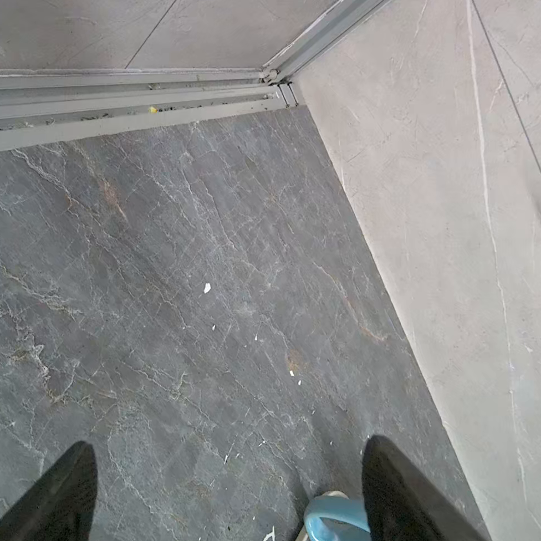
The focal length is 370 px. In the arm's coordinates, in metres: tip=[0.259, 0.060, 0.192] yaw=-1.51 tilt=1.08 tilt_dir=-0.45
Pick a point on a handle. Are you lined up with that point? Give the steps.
Handle: pixel (337, 508)
Spot straight below the gripper: (19, 446)
Gap right in the picture: about 0.226 m
Gap up in the picture: about -0.048 m
Picture right, in the arm's axes = (cos(yaw), sin(yaw)) = (cos(-1.51), sin(-1.51)) = (0.061, -0.998)
Picture up, in the arm's axes = (-sin(yaw), cos(yaw)) = (0.998, 0.061)
Move = gap right * picture right + gap up * picture up = 0.226 * (0.061, -0.998) + (-0.048) * (0.998, 0.061) = (-0.034, -0.228) m
Goal = tip + move = (0.259, 0.060) + (-0.034, -0.228) = (0.225, -0.168) m
Distance to move = sqrt((-0.034)^2 + (-0.228)^2) = 0.231 m
Lined up (within 0.02 m)? 0.231 >= 0.02, so no
